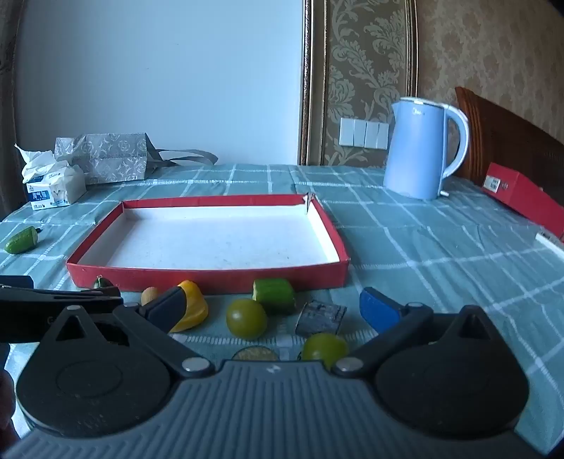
the spot at (295, 95) or the spot at (161, 275) nearer to camera Answer: The spot at (161, 275).
Compare the spot at (468, 288) with the spot at (281, 125): which one is closer to the camera? Answer: The spot at (468, 288).
how far is it the spot at (161, 275) to the spot at (281, 125) Answer: 27 inches.
Check whether the distance from the camera to the spot at (227, 388) exceeds 4 inches. Answer: No.
